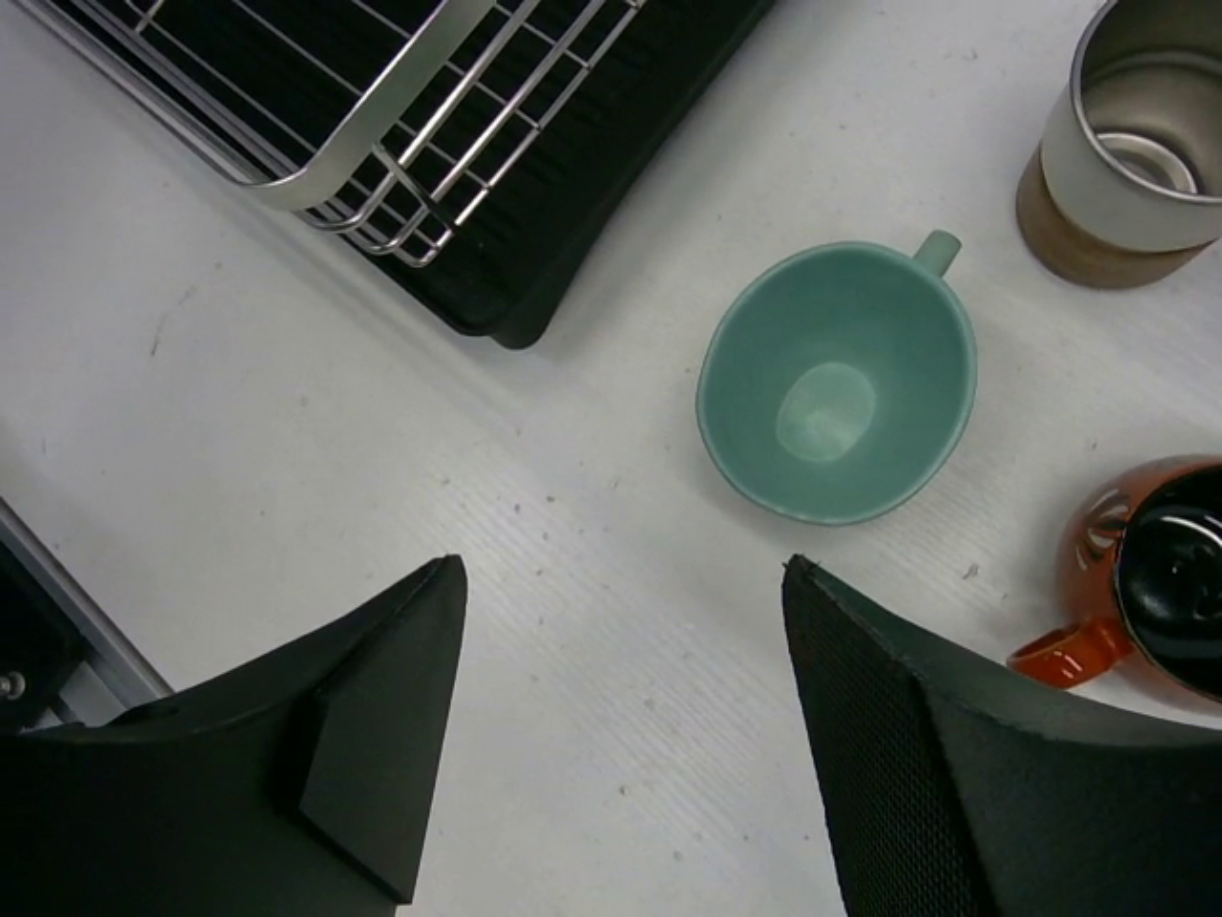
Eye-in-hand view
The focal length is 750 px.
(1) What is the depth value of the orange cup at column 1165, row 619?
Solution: The orange cup at column 1165, row 619 sits about 0.260m away.
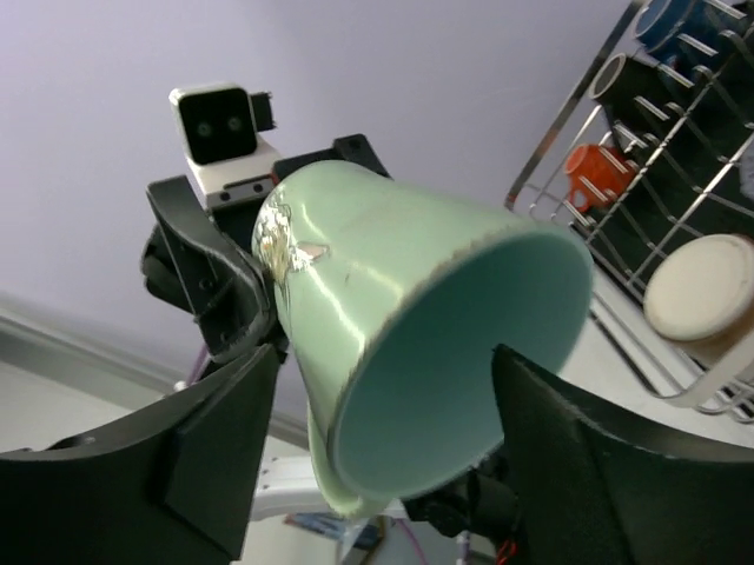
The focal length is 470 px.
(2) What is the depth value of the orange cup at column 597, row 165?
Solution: The orange cup at column 597, row 165 sits about 0.497m away.
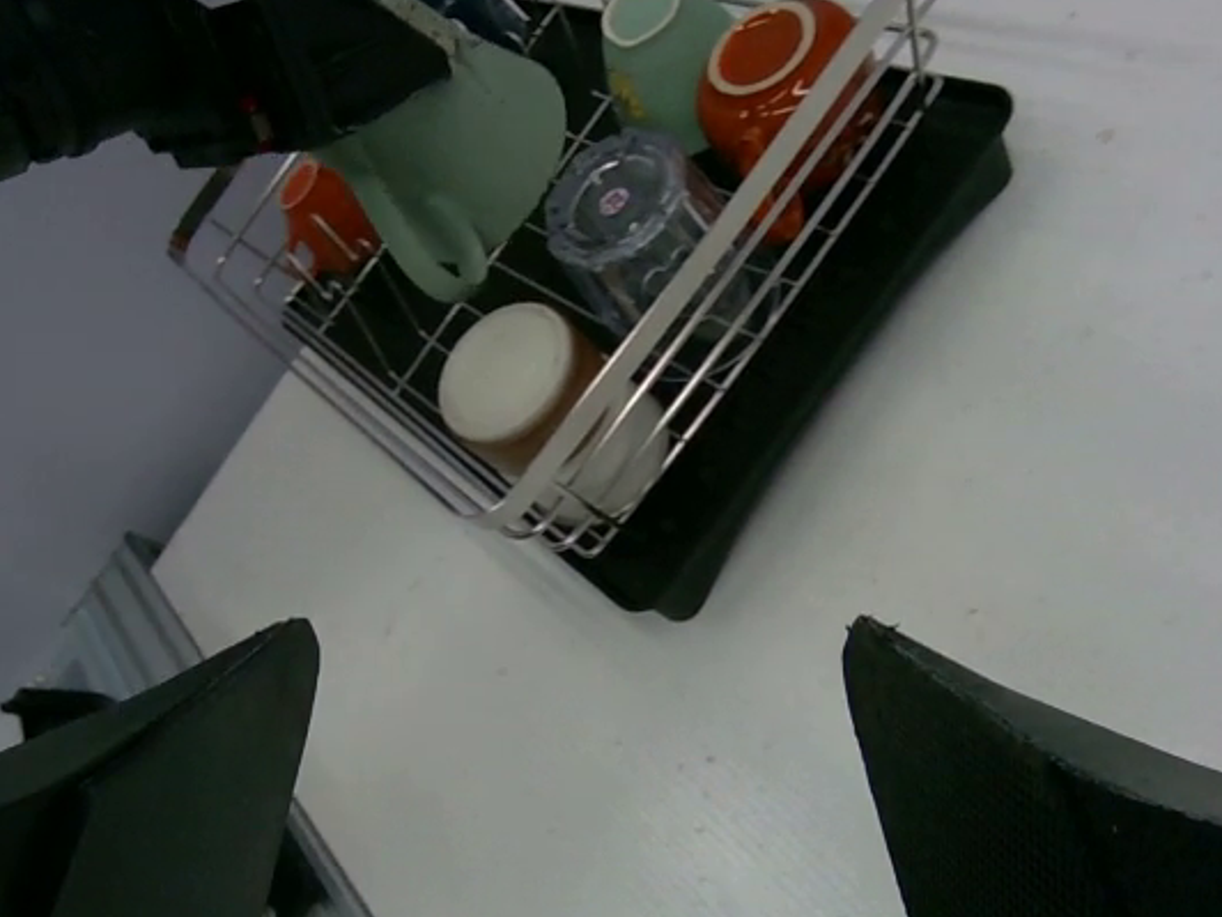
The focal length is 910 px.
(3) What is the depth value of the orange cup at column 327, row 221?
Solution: The orange cup at column 327, row 221 sits about 0.589m away.
